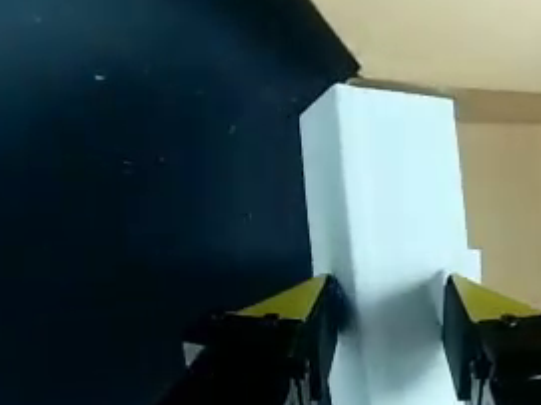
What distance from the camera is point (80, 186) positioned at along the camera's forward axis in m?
0.119

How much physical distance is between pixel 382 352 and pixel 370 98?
2.77 inches

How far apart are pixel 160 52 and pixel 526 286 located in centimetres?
17.0

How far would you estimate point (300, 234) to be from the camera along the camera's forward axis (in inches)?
5.29

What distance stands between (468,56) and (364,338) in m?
0.083

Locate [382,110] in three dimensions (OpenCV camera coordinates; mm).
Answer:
(29, -24, 105)

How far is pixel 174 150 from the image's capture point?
0.125 m

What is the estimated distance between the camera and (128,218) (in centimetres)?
12.2

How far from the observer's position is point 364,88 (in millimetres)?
103

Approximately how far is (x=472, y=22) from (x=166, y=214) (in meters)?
0.104

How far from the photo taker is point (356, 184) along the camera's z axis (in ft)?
0.348

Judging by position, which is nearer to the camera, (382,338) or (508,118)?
(382,338)

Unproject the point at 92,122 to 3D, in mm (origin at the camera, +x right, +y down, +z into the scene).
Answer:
(-56, -21, 120)

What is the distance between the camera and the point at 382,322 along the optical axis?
0.362 feet

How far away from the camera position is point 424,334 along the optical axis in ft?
0.370

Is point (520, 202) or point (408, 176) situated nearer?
point (408, 176)

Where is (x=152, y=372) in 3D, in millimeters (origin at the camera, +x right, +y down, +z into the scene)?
(-40, 54, 123)

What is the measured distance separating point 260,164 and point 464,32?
0.072m

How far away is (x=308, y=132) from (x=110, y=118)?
0.200 ft

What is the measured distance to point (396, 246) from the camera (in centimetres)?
11.0
